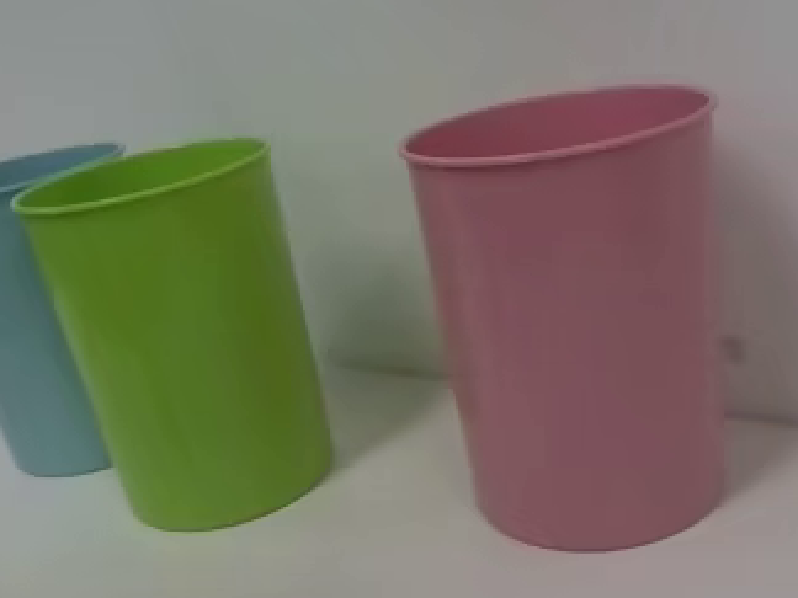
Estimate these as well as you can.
**How wide is the lime green bin located at x=181, y=308, so I know how far to open the claw?
1) 9.7cm
2) 14.4cm
3) 6.5cm
4) 4.4cm**
2) 14.4cm

**From the image, estimate how long the lime green bin located at x=181, y=308 really is.
1) 26.4cm
2) 50.6cm
3) 13.7cm
4) 97.2cm**
1) 26.4cm

